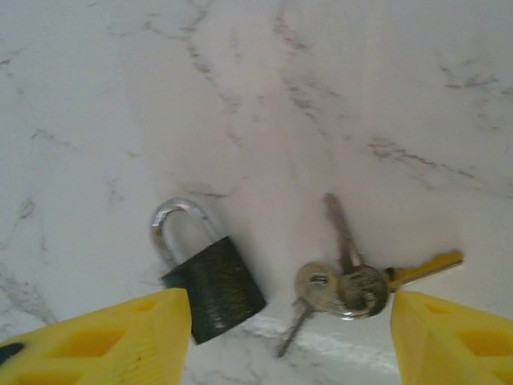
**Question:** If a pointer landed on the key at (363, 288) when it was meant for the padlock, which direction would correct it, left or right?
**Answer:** left

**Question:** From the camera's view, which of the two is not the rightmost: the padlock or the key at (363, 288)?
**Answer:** the padlock

